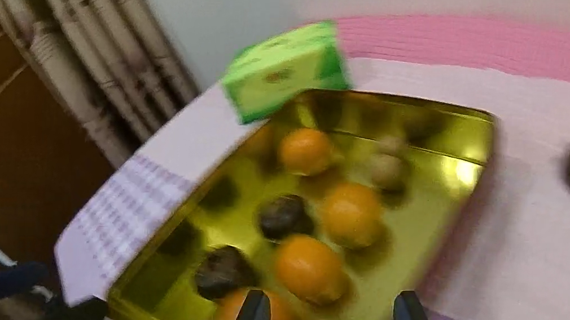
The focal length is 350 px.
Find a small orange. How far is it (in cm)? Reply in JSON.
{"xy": [306, 150], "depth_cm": 25.7}
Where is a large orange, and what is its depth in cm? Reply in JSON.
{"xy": [309, 266], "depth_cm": 18.3}
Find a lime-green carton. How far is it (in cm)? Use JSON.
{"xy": [271, 71], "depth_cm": 33.4}
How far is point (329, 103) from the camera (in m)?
0.275
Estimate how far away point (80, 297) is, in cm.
28.7
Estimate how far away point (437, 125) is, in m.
0.222
